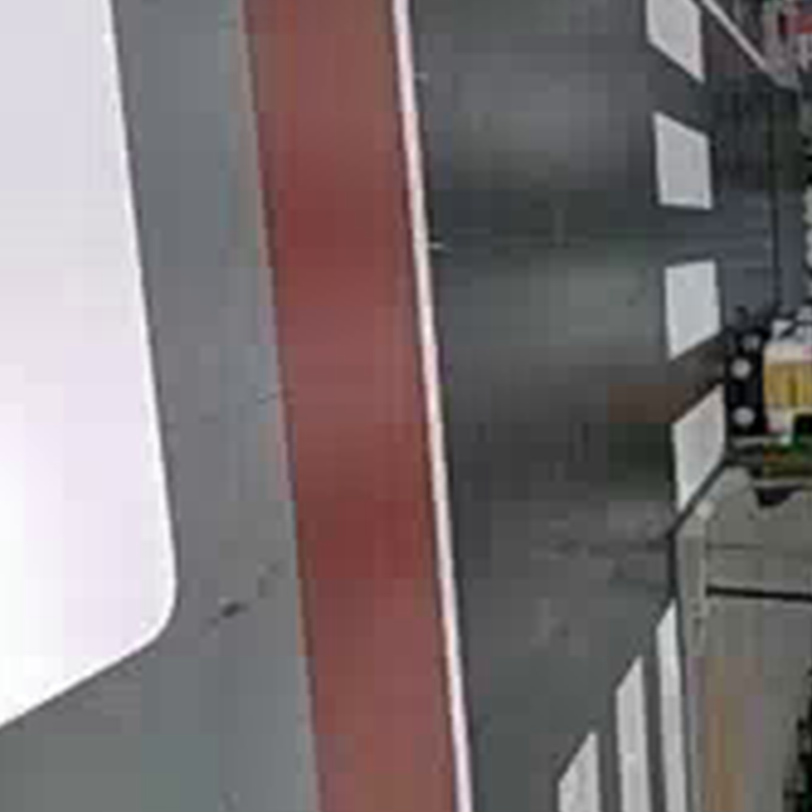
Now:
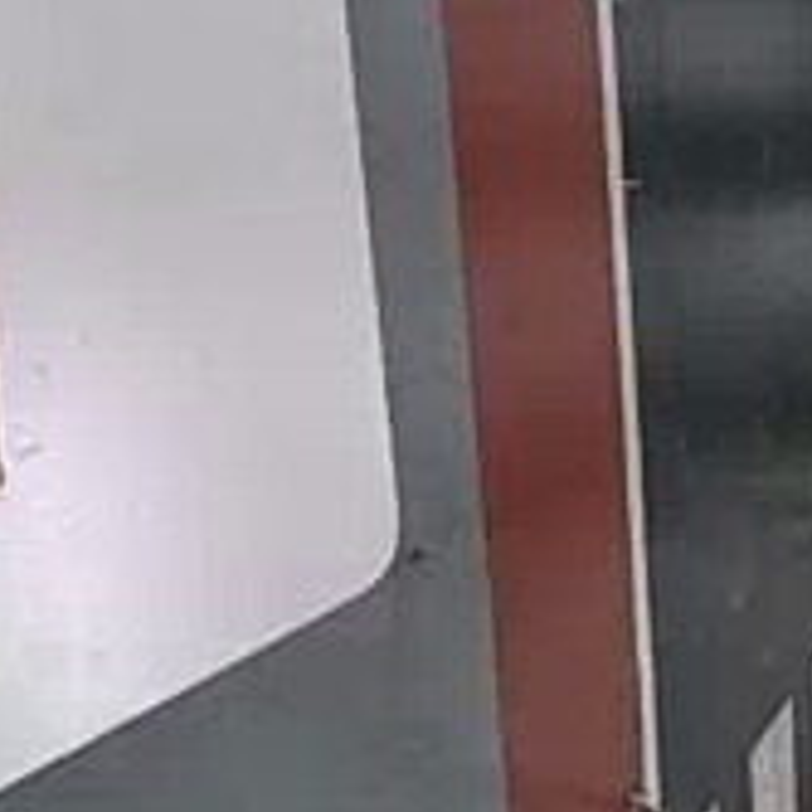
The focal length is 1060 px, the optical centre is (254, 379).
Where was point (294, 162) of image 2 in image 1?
[74, 239]
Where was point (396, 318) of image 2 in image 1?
[210, 373]
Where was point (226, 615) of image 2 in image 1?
[8, 660]
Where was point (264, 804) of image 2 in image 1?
out of view
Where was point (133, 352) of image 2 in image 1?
out of view
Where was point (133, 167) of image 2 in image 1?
out of view
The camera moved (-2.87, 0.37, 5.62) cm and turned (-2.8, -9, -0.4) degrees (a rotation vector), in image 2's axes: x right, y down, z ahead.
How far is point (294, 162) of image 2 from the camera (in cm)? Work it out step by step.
In image 1: (74, 239)
Lens distortion: small
Corrected for the turn = (74, 239) rotated by (2.8, 9, 0.4) degrees = (243, 187)
Parallax in x = 243 - 294 = -51 px
Pixels from centre = 243 - 254 = -11 px
Depth = (focal length × move right - pixels from centre × move ahead) / parallax = (1060 × (-2.87) - (-11) × 5.62) / (-51) = (-3042.2 - (-61.82)) / (-51) = -2980.38 / (-51) = 58.4 cm
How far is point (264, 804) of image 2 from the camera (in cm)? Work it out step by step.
In image 1: out of view, so can't triangulate
Depth ≈ 180.1 cm
